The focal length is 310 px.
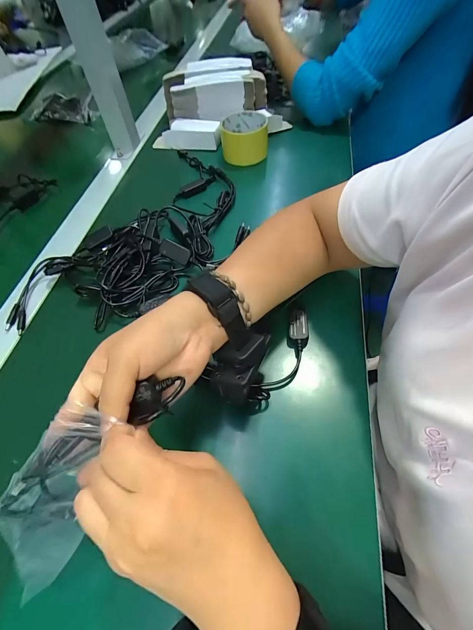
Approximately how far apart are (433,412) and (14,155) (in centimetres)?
163.1

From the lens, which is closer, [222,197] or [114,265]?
[114,265]

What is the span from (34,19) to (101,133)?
4.186 ft

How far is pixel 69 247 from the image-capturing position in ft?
2.308

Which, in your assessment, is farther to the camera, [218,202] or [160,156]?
[160,156]

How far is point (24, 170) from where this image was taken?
1334mm

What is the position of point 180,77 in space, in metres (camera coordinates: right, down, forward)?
(-0.113, -0.483, 0.630)

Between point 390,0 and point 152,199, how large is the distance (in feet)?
1.716

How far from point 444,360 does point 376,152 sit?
2.075 feet

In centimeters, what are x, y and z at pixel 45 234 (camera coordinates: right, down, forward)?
(-39.1, -16.4, 63.7)

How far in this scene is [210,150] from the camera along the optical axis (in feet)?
1.927

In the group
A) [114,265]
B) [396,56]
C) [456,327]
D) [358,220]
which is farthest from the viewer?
[396,56]

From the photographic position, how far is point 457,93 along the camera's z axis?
582 millimetres

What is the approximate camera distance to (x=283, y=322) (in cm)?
35.8

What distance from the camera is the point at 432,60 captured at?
533 millimetres

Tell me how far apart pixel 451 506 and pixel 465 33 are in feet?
2.311

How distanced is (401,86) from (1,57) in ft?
3.676

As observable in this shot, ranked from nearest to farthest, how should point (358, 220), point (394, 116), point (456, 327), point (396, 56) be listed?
1. point (456, 327)
2. point (358, 220)
3. point (396, 56)
4. point (394, 116)

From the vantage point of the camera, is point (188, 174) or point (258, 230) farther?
point (188, 174)

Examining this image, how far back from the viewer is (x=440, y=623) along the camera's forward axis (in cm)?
19.8

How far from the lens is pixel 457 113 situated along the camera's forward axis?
63.3 cm

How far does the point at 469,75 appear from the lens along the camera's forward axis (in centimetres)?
56.2

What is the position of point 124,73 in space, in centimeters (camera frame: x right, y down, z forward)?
(-37.8, -81.0, 104.2)
